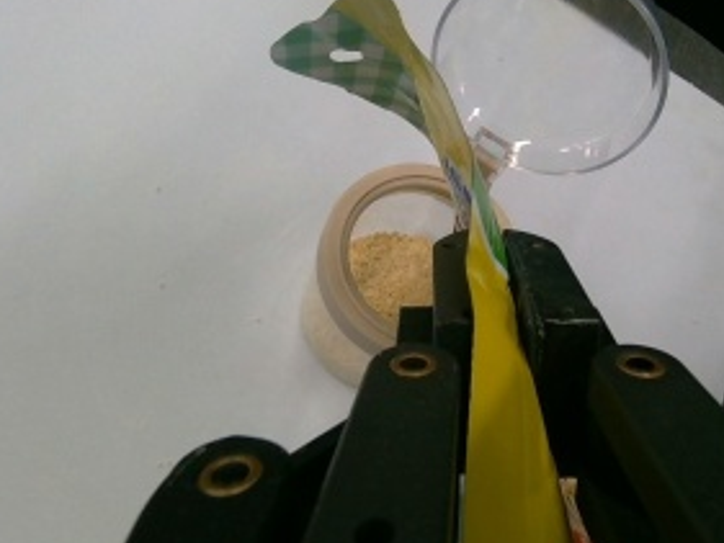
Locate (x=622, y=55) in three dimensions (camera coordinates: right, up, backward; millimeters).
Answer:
(83, 69, -169)

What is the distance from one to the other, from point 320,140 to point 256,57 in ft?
0.21

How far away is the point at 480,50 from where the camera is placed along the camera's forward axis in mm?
191

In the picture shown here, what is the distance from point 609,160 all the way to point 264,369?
0.18m

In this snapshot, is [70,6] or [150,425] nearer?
[150,425]

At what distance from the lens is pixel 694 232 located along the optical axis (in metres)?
0.35

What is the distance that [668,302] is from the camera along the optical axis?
13.05 inches

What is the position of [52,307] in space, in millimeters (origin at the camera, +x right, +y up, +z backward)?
(-139, -16, -273)

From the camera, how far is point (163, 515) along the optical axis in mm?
56

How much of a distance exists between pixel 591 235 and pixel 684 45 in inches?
47.97

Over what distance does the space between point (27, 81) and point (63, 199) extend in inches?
2.70

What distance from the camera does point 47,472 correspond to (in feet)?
0.83

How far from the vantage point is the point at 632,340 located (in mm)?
319

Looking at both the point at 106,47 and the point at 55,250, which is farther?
the point at 106,47

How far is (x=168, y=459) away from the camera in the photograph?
0.26 m

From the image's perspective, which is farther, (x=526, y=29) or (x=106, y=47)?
(x=106, y=47)

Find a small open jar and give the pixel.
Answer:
(372, 276)

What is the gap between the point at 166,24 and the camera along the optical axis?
0.33 metres
